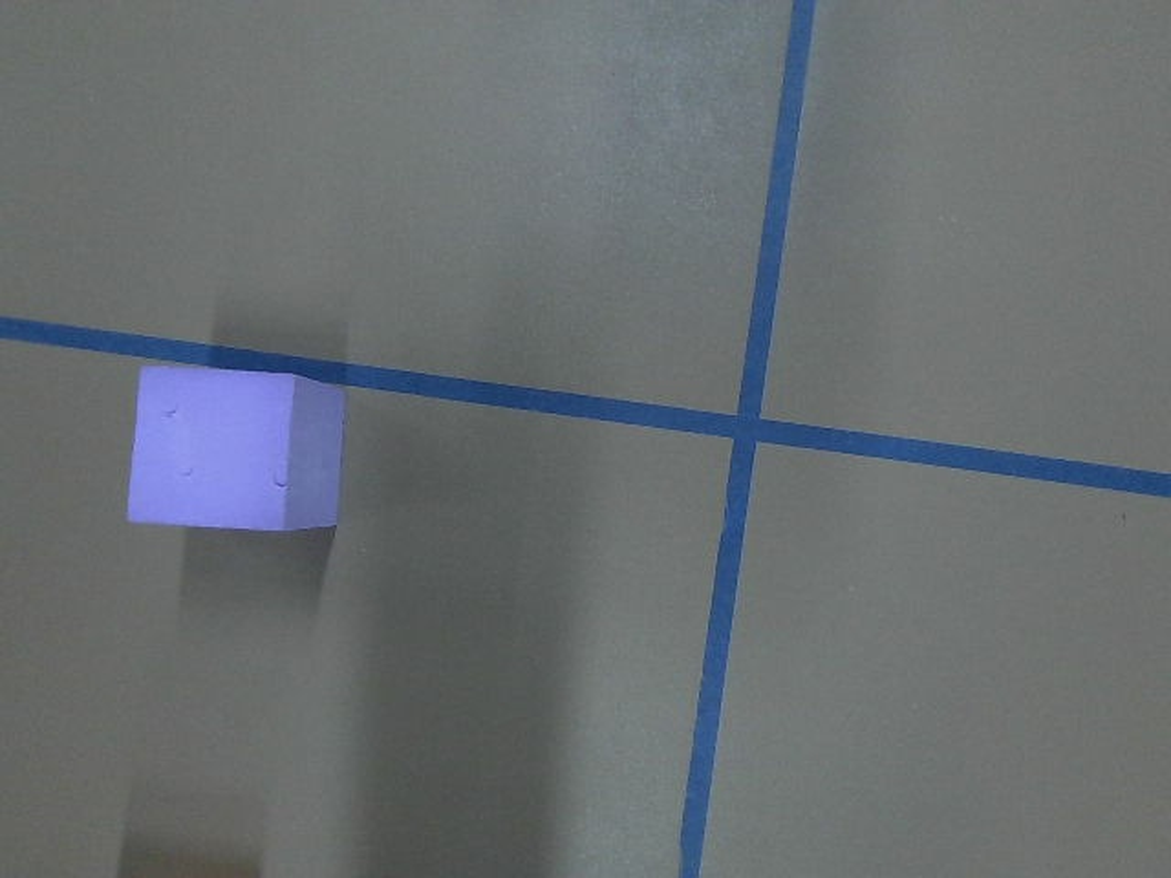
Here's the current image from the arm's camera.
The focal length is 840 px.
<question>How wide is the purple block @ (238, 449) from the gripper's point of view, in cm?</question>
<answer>~8.1 cm</answer>
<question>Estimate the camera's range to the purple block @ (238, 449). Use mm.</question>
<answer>~323 mm</answer>
